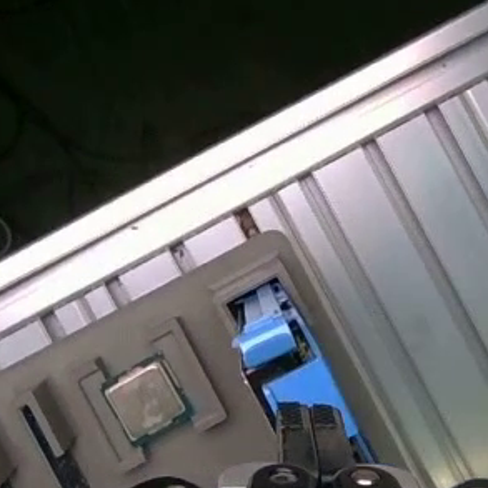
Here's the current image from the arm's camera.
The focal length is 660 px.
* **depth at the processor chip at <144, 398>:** 33.7cm.
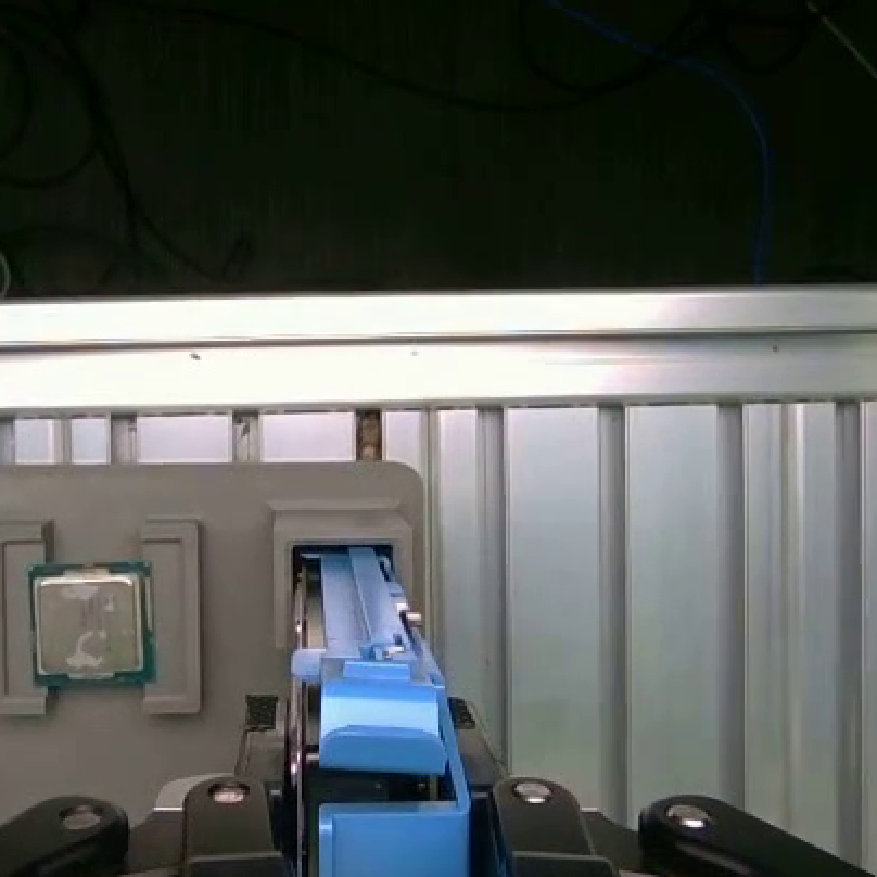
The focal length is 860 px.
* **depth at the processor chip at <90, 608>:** 26.0cm.
